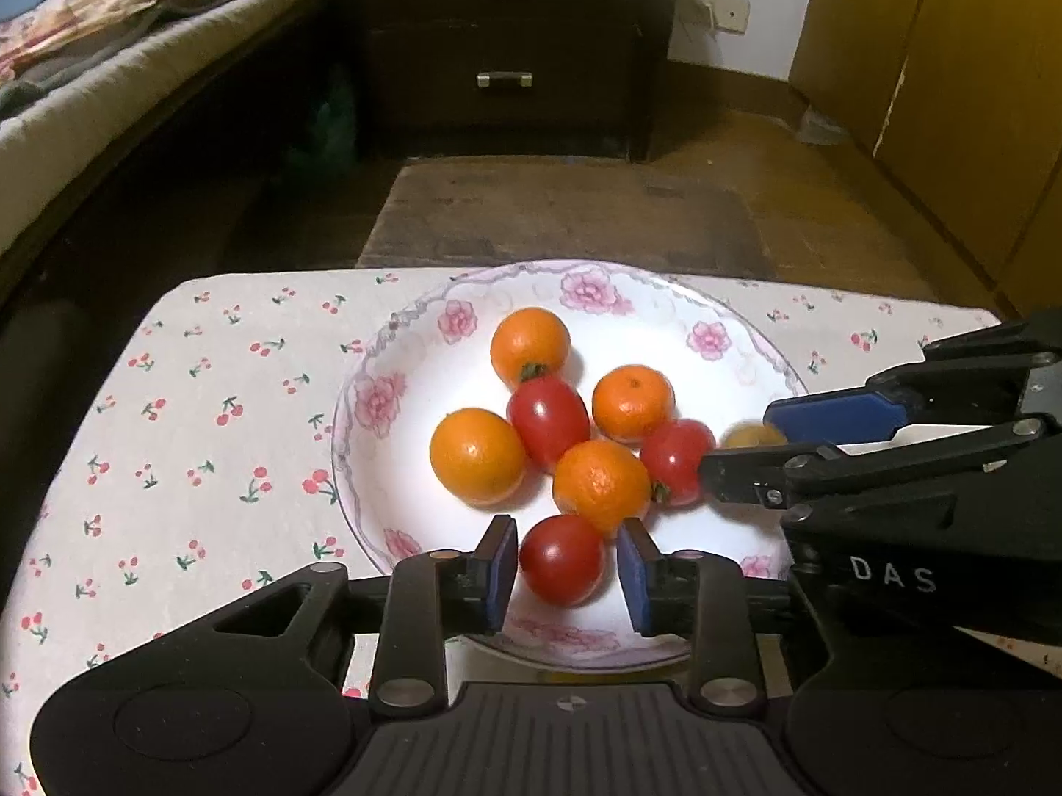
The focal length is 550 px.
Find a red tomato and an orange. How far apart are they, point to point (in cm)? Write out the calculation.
Red tomato: pixel (562, 559), depth: about 16.4 cm
Orange: pixel (600, 484), depth: about 17.6 cm
Gap in the image plane: about 2.5 cm
Depth gap = 17.6 - 16.4 = 1.2 cm
Total distance = sqrt(gap in the image plane^2 + depth gap^2) = sqrt(2.5^2 + 1.2^2) = 2.8 cm
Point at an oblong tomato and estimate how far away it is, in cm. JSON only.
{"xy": [548, 420], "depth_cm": 19.8}
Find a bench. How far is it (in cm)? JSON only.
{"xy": [169, 424], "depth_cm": 21.0}
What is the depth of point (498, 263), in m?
0.323
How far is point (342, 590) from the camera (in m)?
0.090
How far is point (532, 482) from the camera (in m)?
0.207
